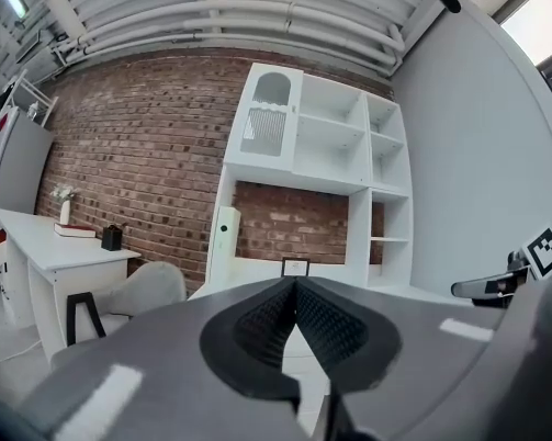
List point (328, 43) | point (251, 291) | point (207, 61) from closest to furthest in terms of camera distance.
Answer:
point (251, 291)
point (328, 43)
point (207, 61)

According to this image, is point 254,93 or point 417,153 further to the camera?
point 417,153

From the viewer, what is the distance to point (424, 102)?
0.845 meters

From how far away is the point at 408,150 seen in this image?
1.083 meters

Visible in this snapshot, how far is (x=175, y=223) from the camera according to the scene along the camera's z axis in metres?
0.959

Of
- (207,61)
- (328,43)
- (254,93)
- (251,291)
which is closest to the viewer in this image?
(251,291)

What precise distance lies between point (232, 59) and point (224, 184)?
1292 millimetres

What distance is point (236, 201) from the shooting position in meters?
0.988

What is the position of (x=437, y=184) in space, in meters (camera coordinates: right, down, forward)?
(1.140, -0.217, 0.838)

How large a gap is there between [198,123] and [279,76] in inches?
25.26

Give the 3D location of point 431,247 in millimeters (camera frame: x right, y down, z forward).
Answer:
(1073, 230, 875)

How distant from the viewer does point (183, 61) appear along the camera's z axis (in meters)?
1.001

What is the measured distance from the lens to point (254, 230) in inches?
38.97

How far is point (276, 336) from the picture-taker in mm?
91

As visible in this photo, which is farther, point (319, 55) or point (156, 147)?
point (319, 55)

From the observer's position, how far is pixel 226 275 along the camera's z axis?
2.201ft

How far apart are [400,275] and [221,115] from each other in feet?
5.048

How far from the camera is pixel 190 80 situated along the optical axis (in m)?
1.000

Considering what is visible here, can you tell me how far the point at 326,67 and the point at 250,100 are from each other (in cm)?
111.5

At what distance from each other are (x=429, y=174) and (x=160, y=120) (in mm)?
2054

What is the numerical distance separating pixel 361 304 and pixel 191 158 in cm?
117.1

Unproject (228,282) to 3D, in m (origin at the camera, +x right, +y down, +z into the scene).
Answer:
(-0.206, 0.271, 0.710)
